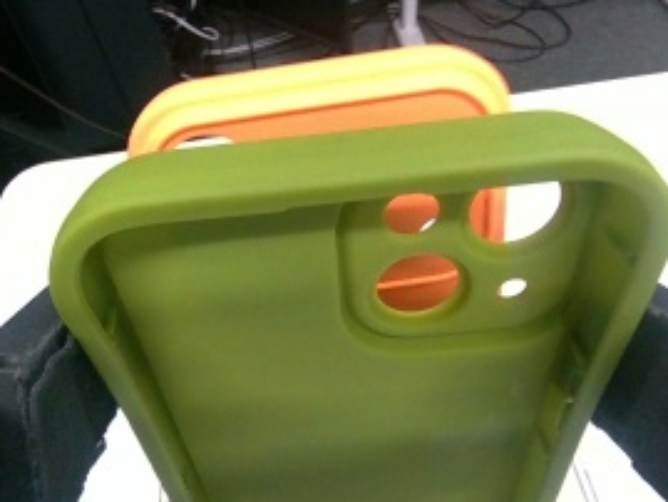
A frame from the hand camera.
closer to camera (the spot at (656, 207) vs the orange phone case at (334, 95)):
spot at (656, 207)
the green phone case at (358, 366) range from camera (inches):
3.2
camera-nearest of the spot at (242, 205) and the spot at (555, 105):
spot at (242, 205)
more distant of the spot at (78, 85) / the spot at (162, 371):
spot at (78, 85)
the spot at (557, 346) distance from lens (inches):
3.2
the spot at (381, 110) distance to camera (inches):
4.0
